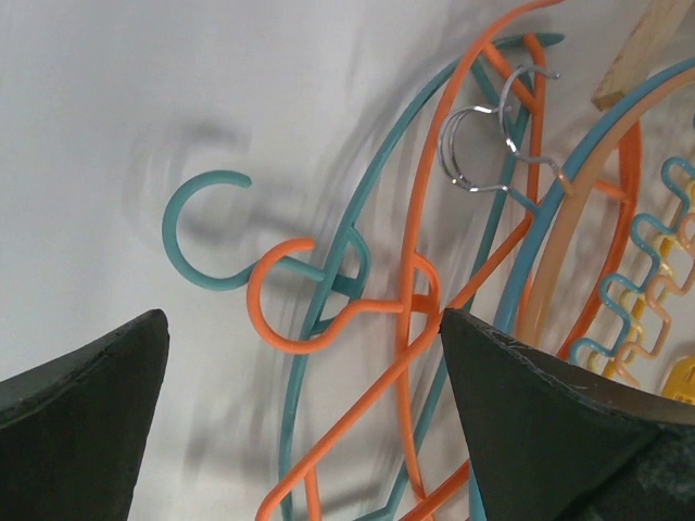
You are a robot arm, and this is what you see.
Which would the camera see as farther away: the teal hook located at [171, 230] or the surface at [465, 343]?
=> teal hook located at [171, 230]
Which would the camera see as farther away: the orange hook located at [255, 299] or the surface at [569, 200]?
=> surface at [569, 200]
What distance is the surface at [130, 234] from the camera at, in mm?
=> 231
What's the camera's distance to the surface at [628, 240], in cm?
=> 35.3
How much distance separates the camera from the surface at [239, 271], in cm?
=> 25.2
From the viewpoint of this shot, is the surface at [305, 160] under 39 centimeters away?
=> yes
